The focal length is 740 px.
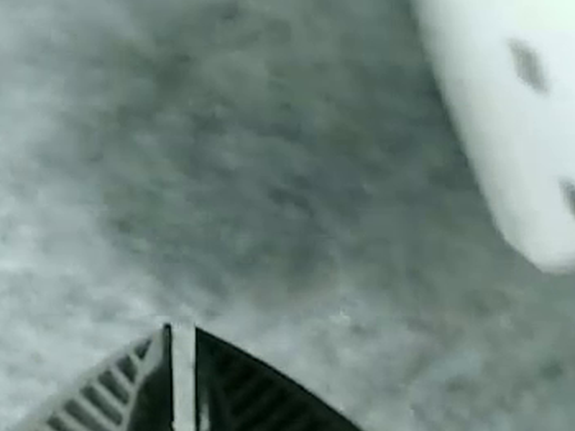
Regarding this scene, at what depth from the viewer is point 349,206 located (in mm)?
132

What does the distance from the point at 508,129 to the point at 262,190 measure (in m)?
0.044

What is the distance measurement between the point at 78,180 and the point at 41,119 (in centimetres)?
1.2

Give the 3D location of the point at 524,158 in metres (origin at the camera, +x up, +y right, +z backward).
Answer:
(0.008, 0.034, -0.108)

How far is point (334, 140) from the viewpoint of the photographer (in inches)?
5.09

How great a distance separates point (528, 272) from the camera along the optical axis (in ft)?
0.436

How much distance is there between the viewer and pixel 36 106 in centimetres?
13.0

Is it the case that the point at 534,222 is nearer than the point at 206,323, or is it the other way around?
the point at 534,222

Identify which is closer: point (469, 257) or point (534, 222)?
point (534, 222)

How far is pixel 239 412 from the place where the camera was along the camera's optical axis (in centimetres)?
10.4

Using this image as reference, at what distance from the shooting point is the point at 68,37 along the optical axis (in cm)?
12.7

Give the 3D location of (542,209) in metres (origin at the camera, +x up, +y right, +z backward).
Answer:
(0.001, 0.037, -0.110)

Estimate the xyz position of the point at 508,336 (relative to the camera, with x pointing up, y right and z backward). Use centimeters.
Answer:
(-2.2, 4.0, -13.6)

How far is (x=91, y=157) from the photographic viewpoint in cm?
13.1

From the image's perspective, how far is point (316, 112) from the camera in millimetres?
128

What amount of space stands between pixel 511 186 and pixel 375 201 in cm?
2.7

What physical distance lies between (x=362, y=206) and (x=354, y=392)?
0.035 metres

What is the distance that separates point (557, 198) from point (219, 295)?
61 millimetres

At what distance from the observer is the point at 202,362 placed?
11.5 centimetres

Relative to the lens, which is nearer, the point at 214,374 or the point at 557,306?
the point at 214,374

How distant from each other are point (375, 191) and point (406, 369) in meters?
0.034
